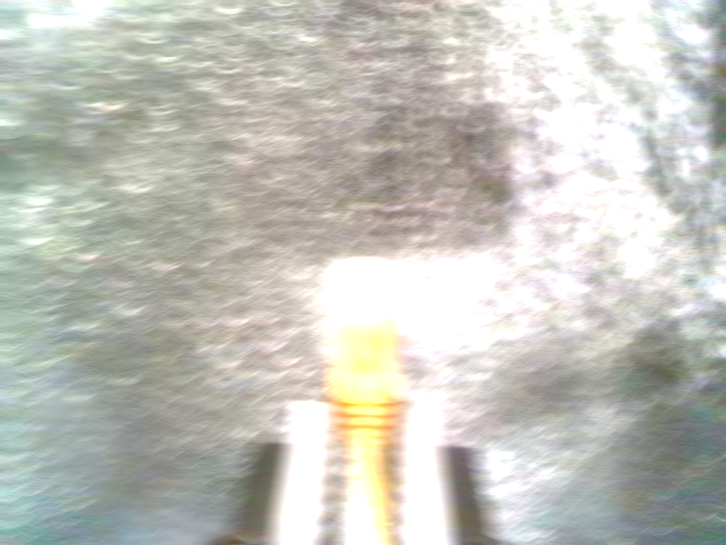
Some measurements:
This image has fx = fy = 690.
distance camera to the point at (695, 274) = 28.4cm
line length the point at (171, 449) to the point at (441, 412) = 11.9cm
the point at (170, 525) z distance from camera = 31.4cm
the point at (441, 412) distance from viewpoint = 29.9cm
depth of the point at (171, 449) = 30.5cm
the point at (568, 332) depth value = 29.1cm
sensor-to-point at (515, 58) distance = 26.3cm
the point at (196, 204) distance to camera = 28.0cm
